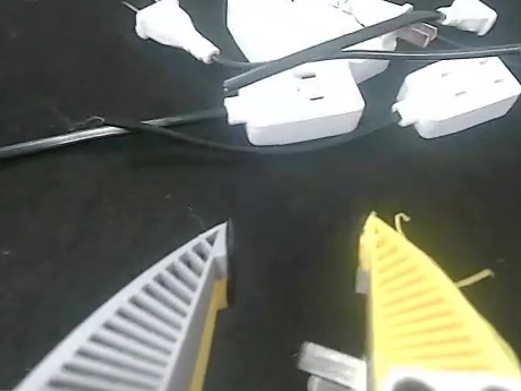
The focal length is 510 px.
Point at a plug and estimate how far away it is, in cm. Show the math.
Location: (164, 23)
Opposite edges: (164, 45), (180, 5)
Apparent span = √((180 - 164)² + (45 - 5)²) = 43 px
True span ≈ 2.0 cm
Depth = focal length · true span / apparent span = 510 · 2.0 / 43 = 23.7 cm
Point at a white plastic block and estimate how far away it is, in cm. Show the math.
Location: (449, 96)
Opposite edges: (399, 113), (512, 75)
Apparent span = √((512 - 399)² + (113 - 75)²) = 119 px
True span ≈ 5.6 cm
Depth = focal length · true span / apparent span = 510 · 5.6 / 119 = 24.0 cm
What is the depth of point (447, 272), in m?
0.201
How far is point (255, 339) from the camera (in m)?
0.176
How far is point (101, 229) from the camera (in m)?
0.188
